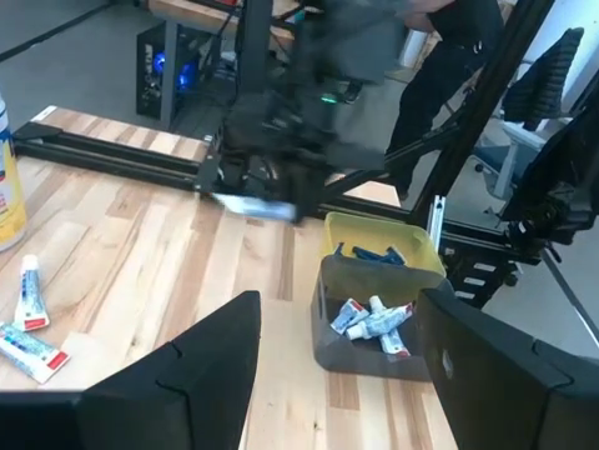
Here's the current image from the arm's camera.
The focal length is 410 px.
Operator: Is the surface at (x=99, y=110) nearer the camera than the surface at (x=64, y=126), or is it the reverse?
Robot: The surface at (x=64, y=126)
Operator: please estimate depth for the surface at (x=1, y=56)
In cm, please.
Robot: Approximately 281 centimeters
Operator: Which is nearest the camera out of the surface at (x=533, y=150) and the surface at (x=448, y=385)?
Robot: The surface at (x=448, y=385)
